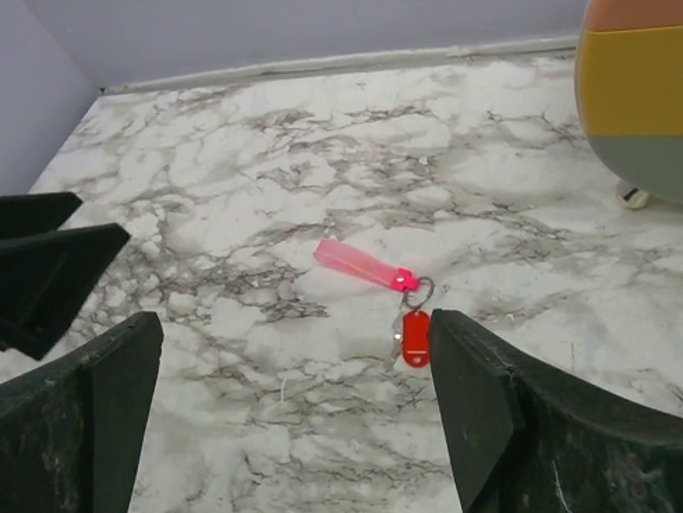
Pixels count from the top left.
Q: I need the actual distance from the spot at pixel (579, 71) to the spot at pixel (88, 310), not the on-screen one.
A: 52.3 centimeters
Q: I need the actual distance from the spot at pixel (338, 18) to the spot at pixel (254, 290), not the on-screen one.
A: 36.1 centimeters
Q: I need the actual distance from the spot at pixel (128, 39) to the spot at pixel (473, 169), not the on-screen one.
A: 58.7 centimeters
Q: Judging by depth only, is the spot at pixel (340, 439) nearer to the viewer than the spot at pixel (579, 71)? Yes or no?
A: no
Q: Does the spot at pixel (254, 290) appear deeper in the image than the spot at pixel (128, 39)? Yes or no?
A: no
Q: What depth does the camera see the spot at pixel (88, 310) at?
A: 59.2 centimeters
